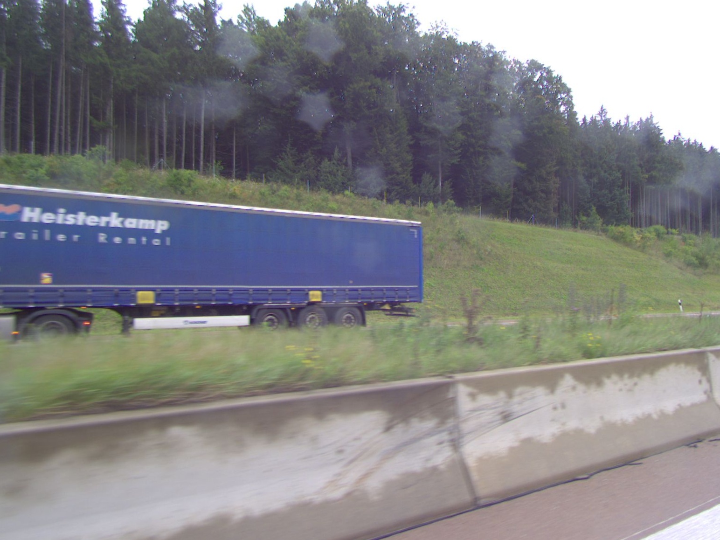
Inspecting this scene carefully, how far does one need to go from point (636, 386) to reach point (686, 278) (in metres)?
63.1

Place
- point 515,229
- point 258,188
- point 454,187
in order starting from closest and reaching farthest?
point 258,188, point 515,229, point 454,187

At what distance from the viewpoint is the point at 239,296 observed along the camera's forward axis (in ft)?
46.1

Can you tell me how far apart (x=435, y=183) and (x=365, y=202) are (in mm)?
15393

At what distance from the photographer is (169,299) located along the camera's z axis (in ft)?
43.1

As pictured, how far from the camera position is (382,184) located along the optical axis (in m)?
58.5

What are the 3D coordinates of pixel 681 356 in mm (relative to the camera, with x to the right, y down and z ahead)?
(3321, 857, 4580)

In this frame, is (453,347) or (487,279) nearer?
(453,347)

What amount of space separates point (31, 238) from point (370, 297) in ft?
31.6

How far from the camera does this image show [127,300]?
41.4 feet

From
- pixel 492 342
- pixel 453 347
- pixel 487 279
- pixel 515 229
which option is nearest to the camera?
pixel 453 347

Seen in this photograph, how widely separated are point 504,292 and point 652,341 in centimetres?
3269

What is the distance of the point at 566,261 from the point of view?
4923 centimetres

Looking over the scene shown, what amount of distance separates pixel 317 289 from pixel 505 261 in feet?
108

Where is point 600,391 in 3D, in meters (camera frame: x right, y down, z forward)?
(2.15, 1.04, 4.00)

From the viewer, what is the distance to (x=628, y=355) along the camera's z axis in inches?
169

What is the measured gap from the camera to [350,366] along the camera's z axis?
310cm

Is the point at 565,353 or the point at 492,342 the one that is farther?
the point at 492,342

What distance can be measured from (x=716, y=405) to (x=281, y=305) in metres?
12.1

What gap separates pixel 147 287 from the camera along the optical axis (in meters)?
12.9

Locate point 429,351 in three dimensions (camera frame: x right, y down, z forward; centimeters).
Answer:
(58, 64, 375)

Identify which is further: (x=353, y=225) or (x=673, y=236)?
(x=673, y=236)

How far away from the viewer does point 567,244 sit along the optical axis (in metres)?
56.6
